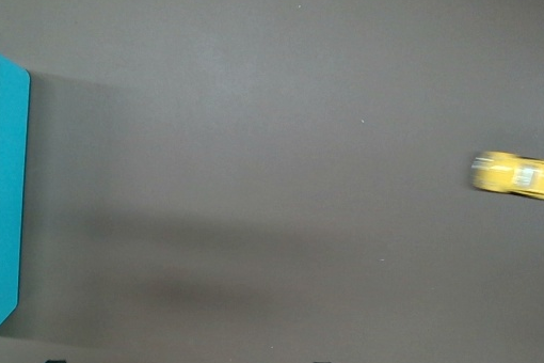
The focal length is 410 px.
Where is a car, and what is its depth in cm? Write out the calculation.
Location: (515, 176)
Opposite edges: (511, 194), (517, 155)
Size in the image = sqrt((517 - 511)^2 + (194 - 155)^2) = 39 px
Actual size: about 4.7 cm
Distance = focal length * actual size / size in the image = 410 * 4.7 / 39 = 49.4 cm
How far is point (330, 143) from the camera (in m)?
0.499
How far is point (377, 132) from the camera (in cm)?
49.6
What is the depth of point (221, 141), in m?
0.498
